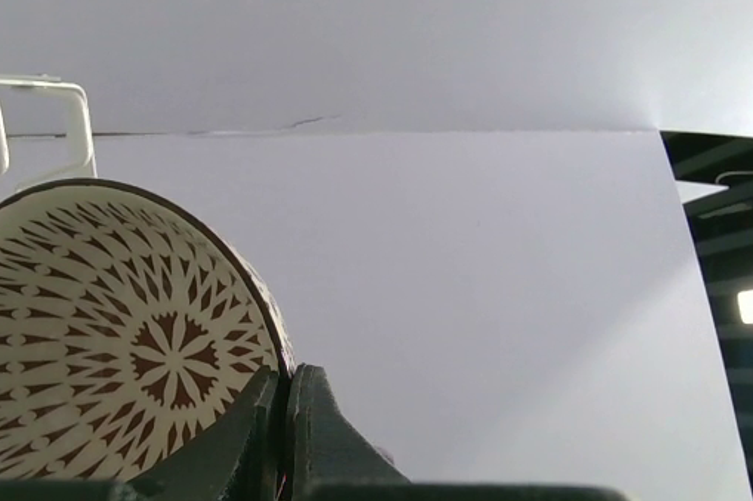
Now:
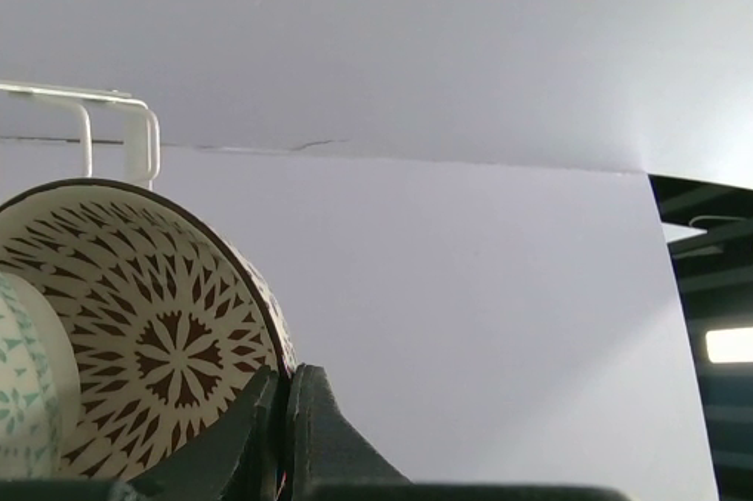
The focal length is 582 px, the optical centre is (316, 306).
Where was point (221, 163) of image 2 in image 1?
[212, 148]
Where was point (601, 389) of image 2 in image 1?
[616, 358]
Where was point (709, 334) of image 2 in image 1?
[741, 295]
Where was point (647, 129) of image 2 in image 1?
[654, 84]
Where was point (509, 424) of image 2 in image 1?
[521, 399]
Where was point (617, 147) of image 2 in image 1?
[624, 105]
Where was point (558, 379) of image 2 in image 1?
[570, 350]
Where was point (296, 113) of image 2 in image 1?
[282, 91]
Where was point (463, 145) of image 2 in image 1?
[461, 114]
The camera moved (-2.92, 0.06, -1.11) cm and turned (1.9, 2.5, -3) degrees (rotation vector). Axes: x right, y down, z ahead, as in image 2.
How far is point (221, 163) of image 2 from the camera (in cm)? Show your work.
Match in image 1: (212, 148)
Lens distortion: small
Without the rotation = (212, 148) rotated by (-1.9, -2.5, 3) degrees = (195, 161)
Parallax in x = 195 − 221 = -26 px
Pixels from centre = 195 − 316 = -121 px
Depth = (focal length × move right − pixels from centre × move ahead) / parallax = (582 × (-2.92) − (-121) × (-1.11)) / (-26) = (-1699.44 − 134.31) / (-26) = -1833.75 / (-26) = 70.5 cm
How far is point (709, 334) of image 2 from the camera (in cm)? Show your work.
Match in image 1: (741, 295)
Lens distortion: small
Without the rotation = (741, 295) rotated by (-1.9, -2.5, 3) degrees = (703, 335)
Parallax in x = 703 − 709 = -6 px, too small to triangulate
Depth ≈ 191.1 cm
